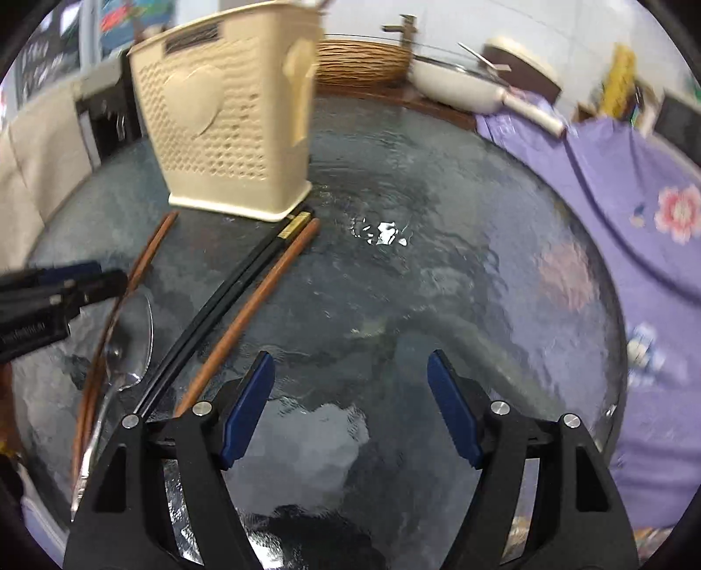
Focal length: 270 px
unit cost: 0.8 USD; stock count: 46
Which sits closer to the camera, the metal spoon near 127,347 or pixel 363,78, in this frame?
Answer: the metal spoon near 127,347
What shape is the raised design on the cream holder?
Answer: The raised design is heart-shaped.
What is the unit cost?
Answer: 0.8 USD
Camera distance of the white pan near 465,88 in mm? Don't use digits.
Answer: four hundred eighty-four millimetres
Order the wicker basket near 359,62 and the brown chopstick near 254,307 by distance to the camera: which is closest?
Answer: the brown chopstick
For this image, determine the depth of pixel 226,404. Use mm. Don't use digits.
Answer: seventy-five millimetres
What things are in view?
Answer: There is a cream plastic holder, a spoon, some chopsticks, a pan, a woven basket and a purple cloth.
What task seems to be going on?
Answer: A gripper seems to be sorting or picking up utensils on a table.
